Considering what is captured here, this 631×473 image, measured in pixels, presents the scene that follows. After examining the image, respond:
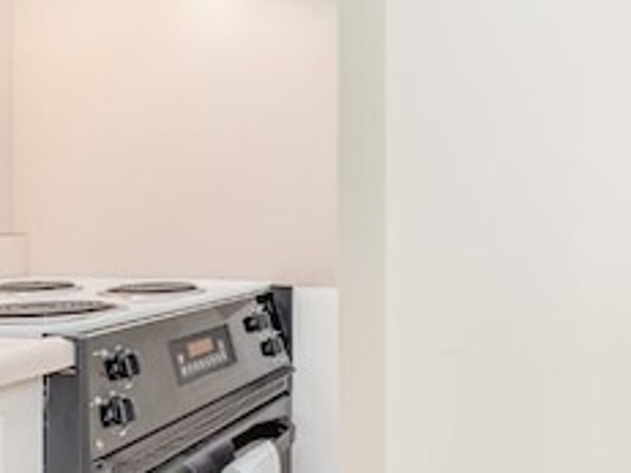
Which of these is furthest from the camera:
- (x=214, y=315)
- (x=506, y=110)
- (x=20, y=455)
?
(x=506, y=110)

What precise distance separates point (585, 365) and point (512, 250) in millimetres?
339

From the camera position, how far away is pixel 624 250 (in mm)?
2002

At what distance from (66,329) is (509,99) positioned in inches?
51.7

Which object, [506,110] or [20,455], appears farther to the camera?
[506,110]

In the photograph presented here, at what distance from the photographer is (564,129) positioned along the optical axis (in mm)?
2042

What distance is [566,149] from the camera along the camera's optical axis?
6.69ft

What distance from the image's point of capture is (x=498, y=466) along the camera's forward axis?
2.12 meters

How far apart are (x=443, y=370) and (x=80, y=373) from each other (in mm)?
1215

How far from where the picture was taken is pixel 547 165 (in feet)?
6.74

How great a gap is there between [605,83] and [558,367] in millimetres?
718

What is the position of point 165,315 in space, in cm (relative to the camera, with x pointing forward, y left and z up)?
(136, 23, -12)

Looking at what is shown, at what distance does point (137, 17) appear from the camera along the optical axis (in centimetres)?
197

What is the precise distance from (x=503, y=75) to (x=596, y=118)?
258mm

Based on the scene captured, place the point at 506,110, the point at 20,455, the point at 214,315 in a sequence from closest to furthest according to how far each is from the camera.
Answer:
the point at 20,455, the point at 214,315, the point at 506,110

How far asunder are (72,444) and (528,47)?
146 centimetres

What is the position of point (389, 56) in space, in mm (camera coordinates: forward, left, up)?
(2179, -199, 471)

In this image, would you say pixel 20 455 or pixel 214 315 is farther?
pixel 214 315

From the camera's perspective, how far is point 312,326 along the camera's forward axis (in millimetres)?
1794

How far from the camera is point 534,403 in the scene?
2089 mm

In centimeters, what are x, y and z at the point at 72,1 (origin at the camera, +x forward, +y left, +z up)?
(203, 55, 55)

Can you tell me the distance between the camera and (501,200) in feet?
6.86
